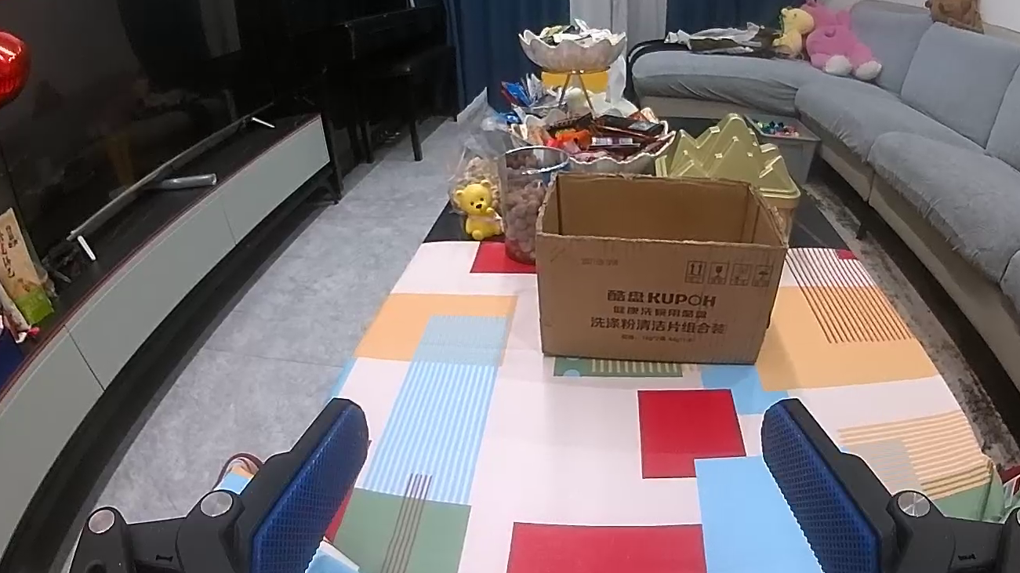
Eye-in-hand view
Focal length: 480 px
In the real world, how wide is the open cardboard box? The physical width of the open cardboard box comes out to 23.1 cm.
Of the gold mountain-shaped tin and the open cardboard box, which has the smaller depth? Between the gold mountain-shaped tin and the open cardboard box, the lens is nearest to the open cardboard box.
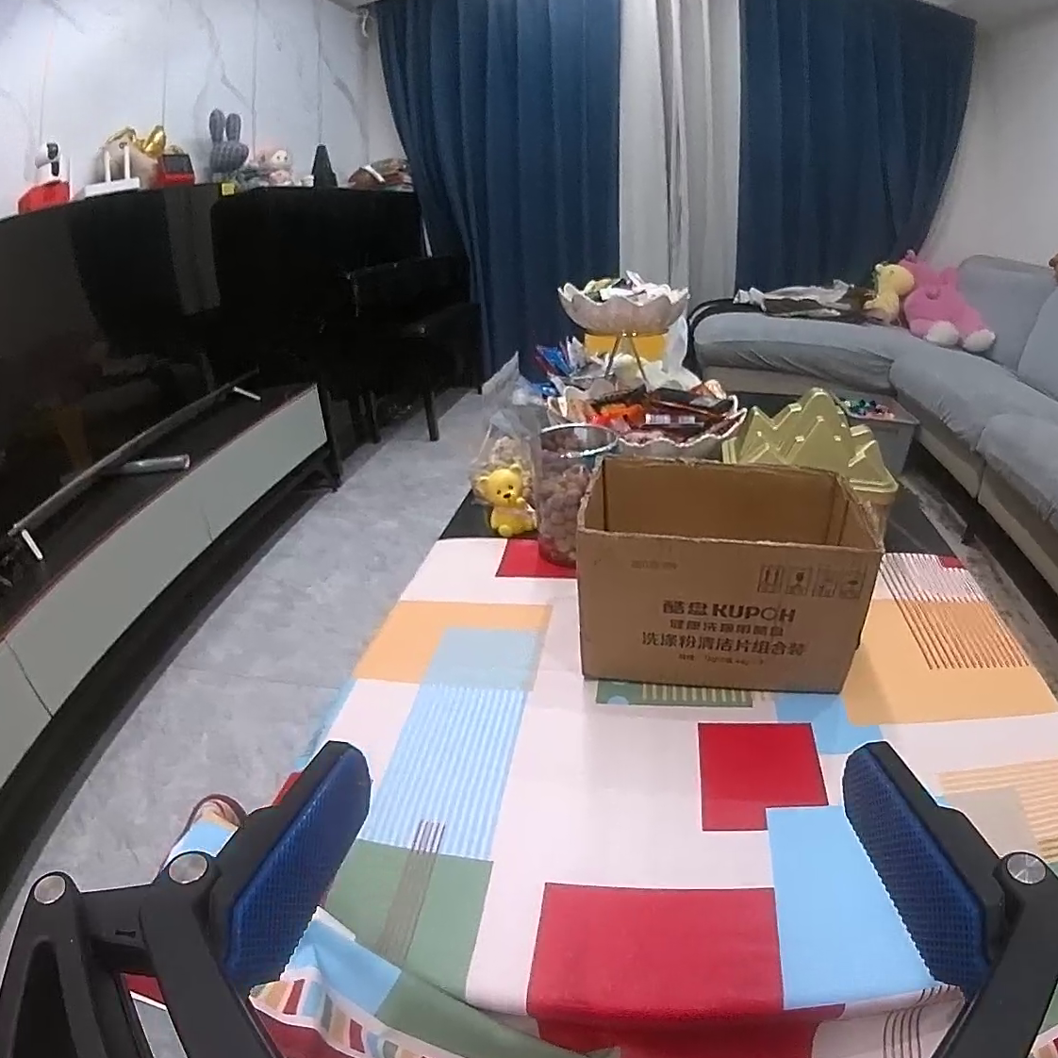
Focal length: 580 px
In the real world, how wide is the open brown cardboard box? The physical width of the open brown cardboard box comes out to 23.1 cm.
Of the black piano and the open brown cardboard box, which has the smaller depth? Between the black piano and the open brown cardboard box, the lens is nearest to the open brown cardboard box.
